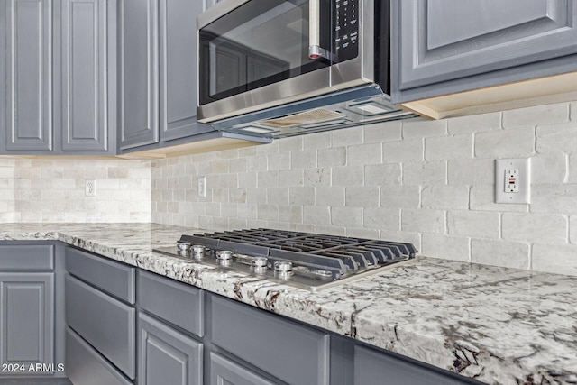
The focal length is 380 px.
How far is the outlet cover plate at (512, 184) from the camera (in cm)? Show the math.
Endpoints: (513, 158), (513, 204)
Physical size ≈ 12.6 cm
Size in pixels = 204 - 158 = 46 px
Depth = focal length × physical size / size in pixels = 380 × 12.6 / 46 = 104.1 cm
